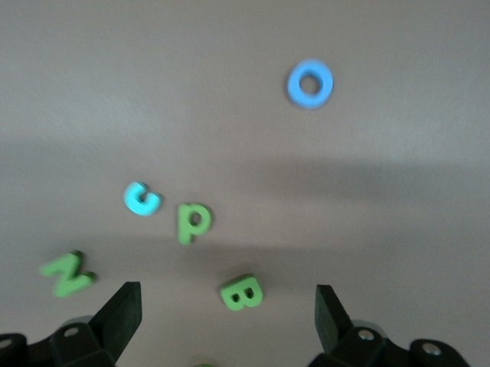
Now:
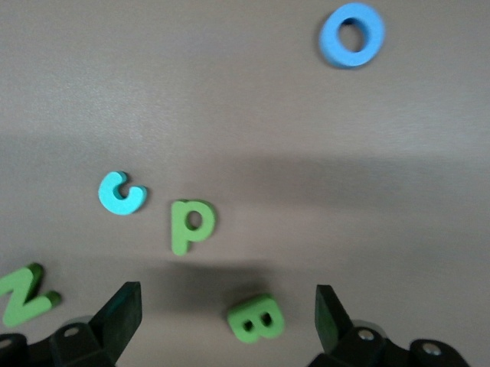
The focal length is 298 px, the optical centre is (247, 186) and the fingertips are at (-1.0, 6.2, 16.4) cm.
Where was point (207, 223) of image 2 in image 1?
[205, 221]
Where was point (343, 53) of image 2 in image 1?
[304, 97]
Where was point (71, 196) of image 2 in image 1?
[103, 200]
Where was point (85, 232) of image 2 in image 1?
[114, 227]
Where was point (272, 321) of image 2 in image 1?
[253, 294]
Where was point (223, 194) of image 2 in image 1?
[217, 199]
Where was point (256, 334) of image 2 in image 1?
[241, 304]
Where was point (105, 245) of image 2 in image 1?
[129, 237]
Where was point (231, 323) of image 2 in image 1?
[223, 296]
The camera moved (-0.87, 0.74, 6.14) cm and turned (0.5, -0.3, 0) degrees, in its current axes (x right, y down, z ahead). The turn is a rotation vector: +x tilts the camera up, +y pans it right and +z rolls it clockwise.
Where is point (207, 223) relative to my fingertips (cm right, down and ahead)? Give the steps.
Match in image 1: (205, 221)
Lens distortion: small
With the camera's turn undone = (205, 221) rotated by (-0.5, 0.3, 0) degrees = (207, 224)
Disparity in y = 224 - 223 = 1 px, too small to triangulate
Depth by eye ≈ 17.3 cm
Right of the camera = (x - centre x) × depth / focal length = (207 - 247) × 17.3 / 298 = -2.3 cm
Down from the camera = (y - centre y) × depth / focal length = (223 - 186) × 17.3 / 298 = 2.1 cm
Offset = (right, down, depth) - fingertips = (-2.3, 2.1, 17.3) - (-1.0, 6.2, 16.4) = (-1.3, -4.1, 0.9) cm
Between the fingers? no
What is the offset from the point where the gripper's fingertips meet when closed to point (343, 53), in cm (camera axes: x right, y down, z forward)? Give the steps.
Match in image 1: (304, 97)
Lens distortion: small
With the camera's turn undone = (304, 97) rotated by (-0.5, 0.3, 0) degrees = (305, 100)
Disparity in y = 100 - 53 = 47 px
Pixels from centre = 100 - 186 = -86 px
Depth = (focal length × move down - pixels from centre × move ahead) / disparity = (298 × 0.74 - (-86) × 6.14) / 47 = (220.52 - (-528.04)) / 47 = 748.56 / 47 = 15.9 cm
Right of the camera = (x - centre x) × depth / focal length = (343 - 247) × 15.9 / 298 = 5.1 cm
Down from the camera = (y - centre y) × depth / focal length = (53 - 186) × 15.9 / 298 = -7.1 cm
Offset = (right, down, depth) - fingertips = (5.1, -7.1, 15.9) - (-1.0, 6.2, 16.4) = (6.1, -13.3, -0.5) cm
Between the fingers? no
